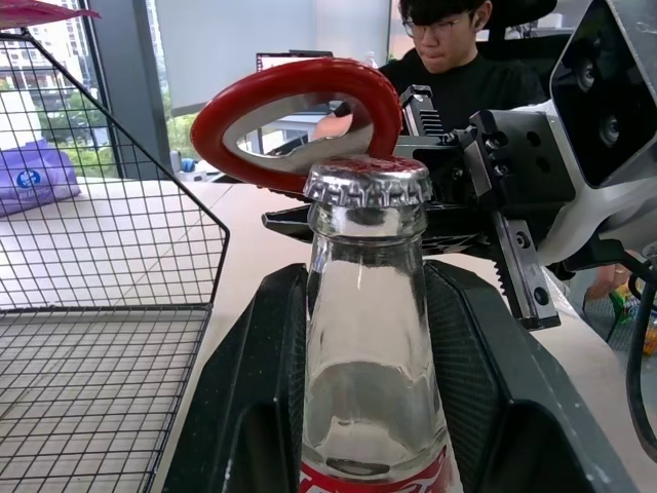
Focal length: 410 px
Say whether the seated person sits closer to the lens than pixel (641, 251) does. Reply YES or NO.
Answer:
NO.
Give the pixel coordinates of a metal cap.
Answer:
(368, 184)
Let me know whether pixel (471, 34) is farther from the camera than 180 cm. Reply YES or NO.
Answer:
NO.
